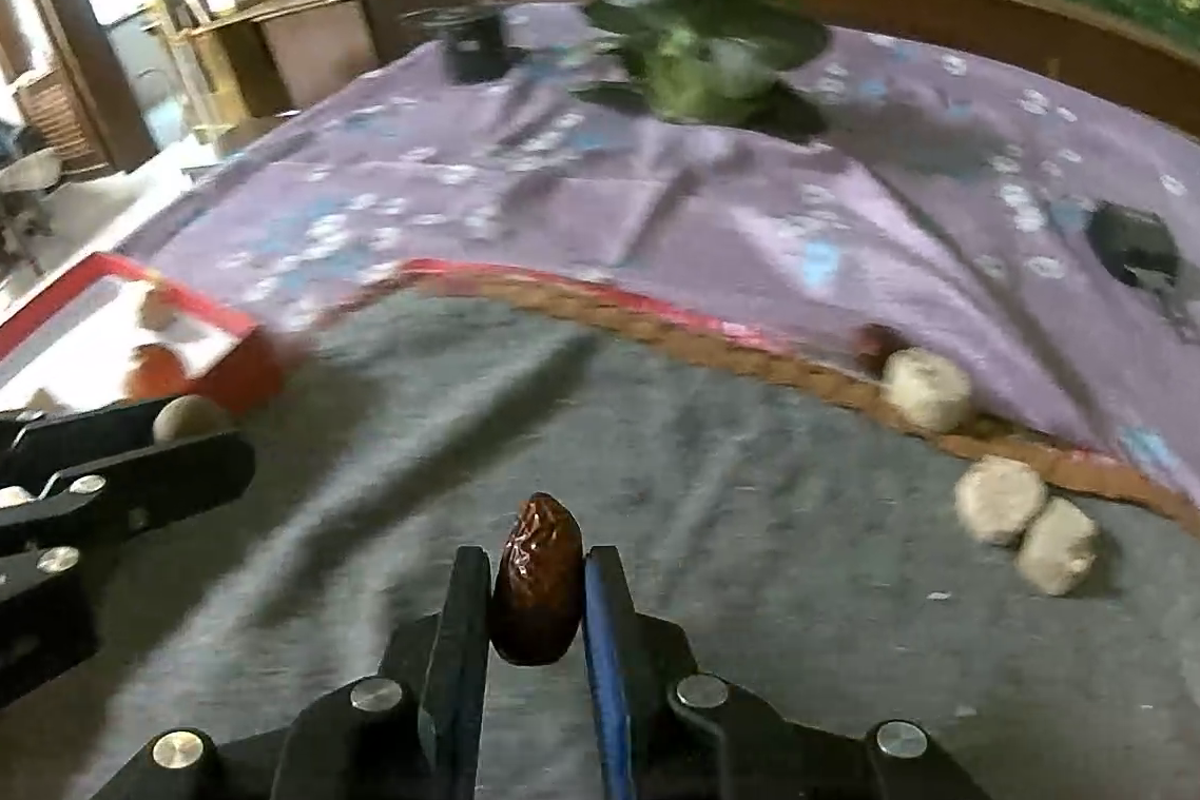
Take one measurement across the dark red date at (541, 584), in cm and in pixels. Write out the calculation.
Real size ≈ 3.2 cm
Opposite edges: (525, 665), (558, 500)
Apparent size = √((558 − 525)² + (665 − 500)²) = 168 px
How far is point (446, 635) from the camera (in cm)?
9.2
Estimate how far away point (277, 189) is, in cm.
43.7
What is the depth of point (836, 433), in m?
0.197
